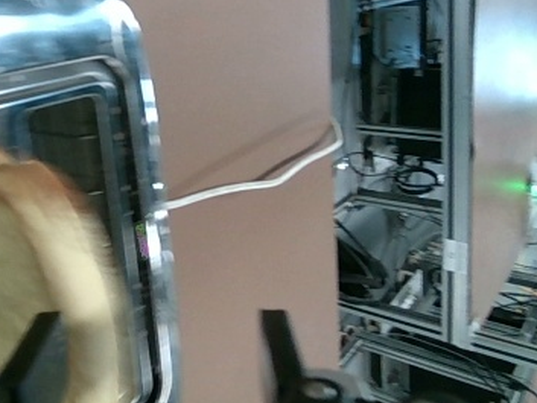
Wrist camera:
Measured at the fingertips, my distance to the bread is 54 mm.
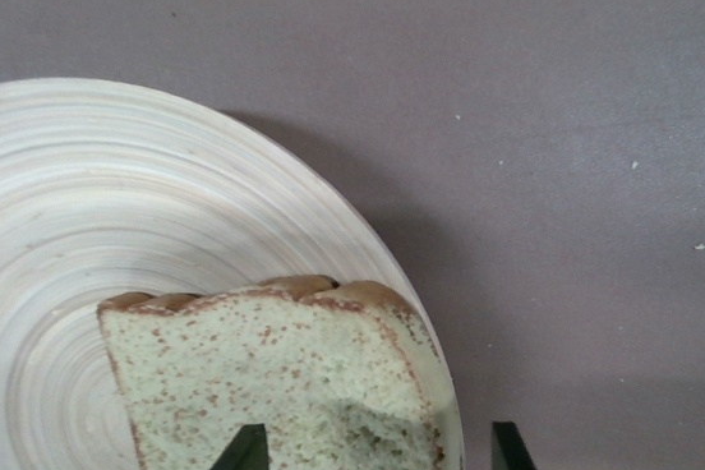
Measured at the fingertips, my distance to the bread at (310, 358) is 37 mm.
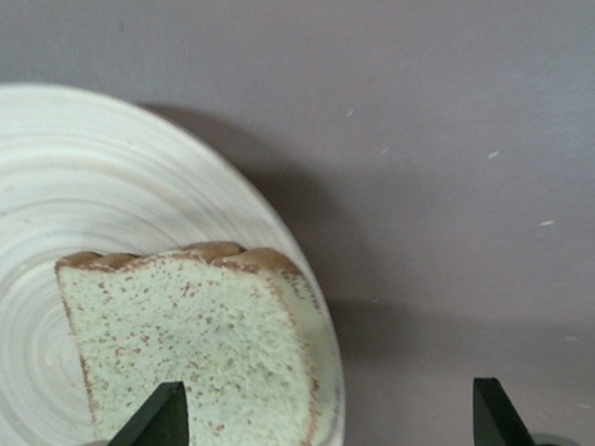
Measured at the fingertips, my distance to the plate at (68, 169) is 180 mm.
